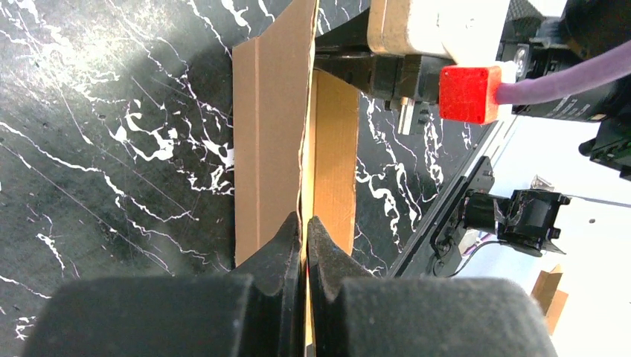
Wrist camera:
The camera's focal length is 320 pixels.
the spot at [42, 291] or the spot at [397, 219] nearer to camera
A. the spot at [397, 219]
B. the spot at [42, 291]
B
how far away is the spot at [128, 136] from the spot at [435, 179]
A. 10.4 inches
B. 16.0 inches
C. 37.5 inches
D. 24.5 inches
B
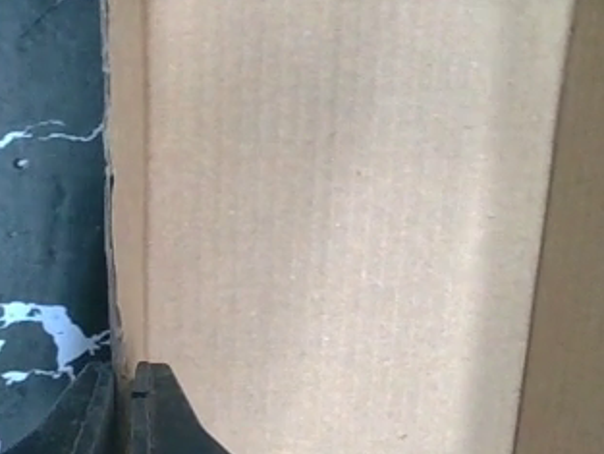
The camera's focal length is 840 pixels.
the spot at [62, 8] or the spot at [400, 366] nearer to camera
A. the spot at [62, 8]
B. the spot at [400, 366]
A
how far away is the spot at [552, 441] from the spot at [282, 308]
A. 5.9 inches
B. 12.9 inches
C. 2.7 inches
C
